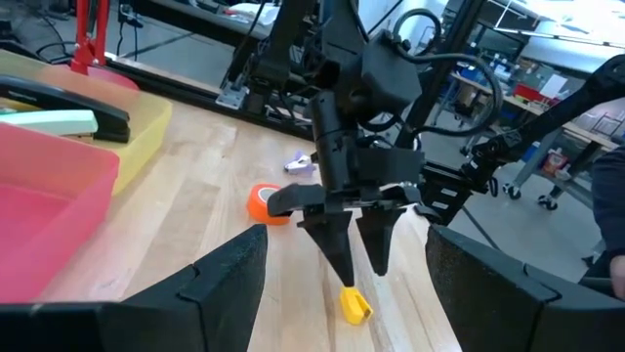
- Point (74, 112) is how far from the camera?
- 36.9 centimeters
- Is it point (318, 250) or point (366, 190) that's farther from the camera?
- Point (318, 250)
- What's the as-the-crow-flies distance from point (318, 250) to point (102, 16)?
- 50.7 centimeters
